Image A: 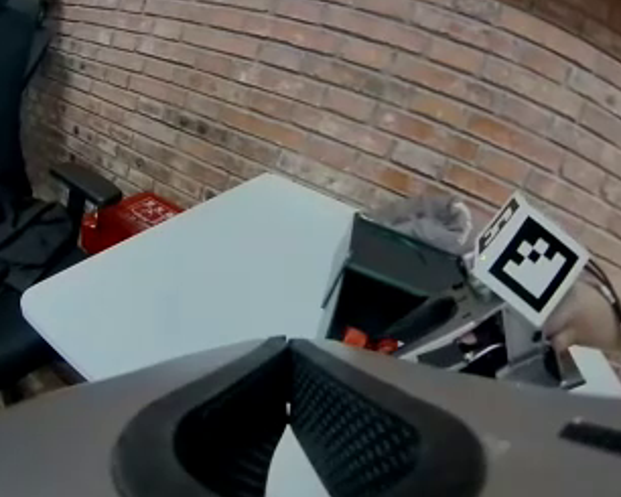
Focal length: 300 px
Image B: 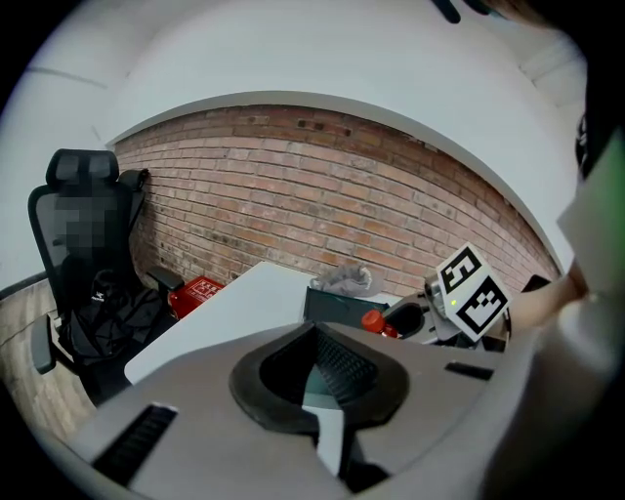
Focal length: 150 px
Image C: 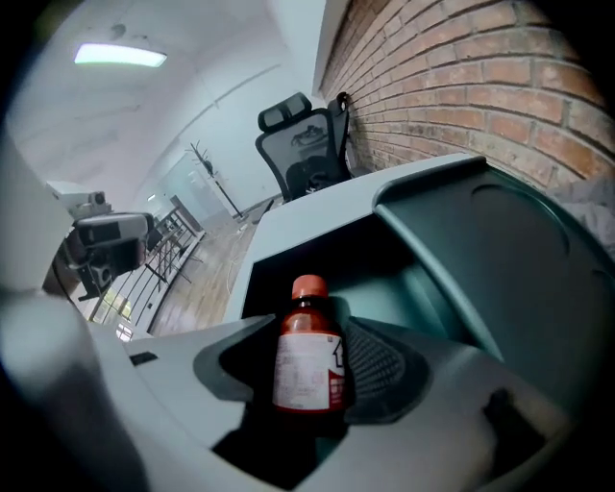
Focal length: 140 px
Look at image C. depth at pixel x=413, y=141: 0.46 metres
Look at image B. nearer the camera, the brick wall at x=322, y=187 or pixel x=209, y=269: the brick wall at x=322, y=187
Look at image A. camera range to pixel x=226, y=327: 0.31 metres
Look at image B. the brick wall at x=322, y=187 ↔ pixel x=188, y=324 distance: 0.61 metres
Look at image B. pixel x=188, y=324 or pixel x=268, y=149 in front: pixel x=188, y=324
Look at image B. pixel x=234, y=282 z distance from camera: 0.44 metres
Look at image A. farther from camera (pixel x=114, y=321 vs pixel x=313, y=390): pixel x=114, y=321
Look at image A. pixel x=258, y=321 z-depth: 0.34 metres
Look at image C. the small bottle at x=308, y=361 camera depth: 0.07 metres
